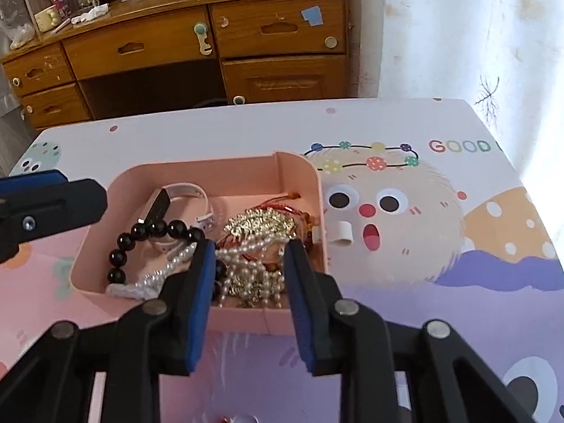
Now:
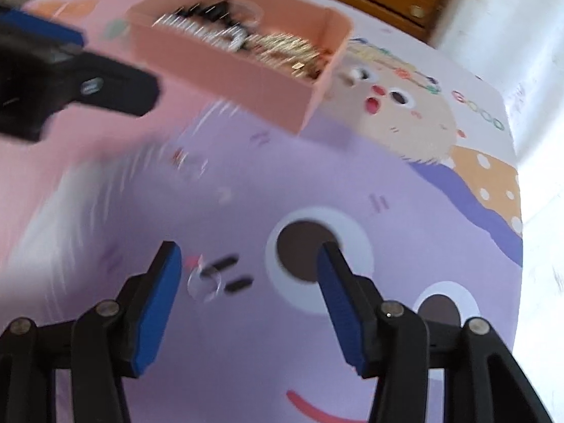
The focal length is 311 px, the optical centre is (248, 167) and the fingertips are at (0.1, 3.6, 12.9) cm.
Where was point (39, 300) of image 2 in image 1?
out of view
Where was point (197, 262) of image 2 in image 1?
out of view
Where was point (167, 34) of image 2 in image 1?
[127, 298]
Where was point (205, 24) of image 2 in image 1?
[159, 255]
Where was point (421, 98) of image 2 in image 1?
[408, 184]
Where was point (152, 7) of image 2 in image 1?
[92, 258]
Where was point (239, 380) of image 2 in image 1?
out of view
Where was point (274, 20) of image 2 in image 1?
[222, 188]
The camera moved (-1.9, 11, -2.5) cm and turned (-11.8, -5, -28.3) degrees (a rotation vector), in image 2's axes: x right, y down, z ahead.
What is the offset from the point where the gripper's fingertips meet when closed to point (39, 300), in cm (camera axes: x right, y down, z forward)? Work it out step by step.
Match in image 1: out of view, so can't triangulate
Depth ≈ 13.4 cm
Right of the camera ≈ -11.8 cm
Down from the camera ≈ 7.5 cm
Offset = (right, down, depth) - fingertips = (-11.8, 7.5, 13.4) - (0.1, 3.6, 12.9) = (-11.9, 3.9, 0.5) cm
Would the fingertips close on that exact spot? no
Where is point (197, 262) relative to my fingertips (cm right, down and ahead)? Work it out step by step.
Match in image 1: out of view, so can't triangulate
Depth ≈ 16.3 cm
Right of the camera ≈ -2.8 cm
Down from the camera ≈ 5.2 cm
Offset = (right, down, depth) - fingertips = (-2.8, 5.2, 16.3) - (0.1, 3.6, 12.9) = (-2.9, 1.6, 3.4) cm
Would the fingertips close on that exact spot? no
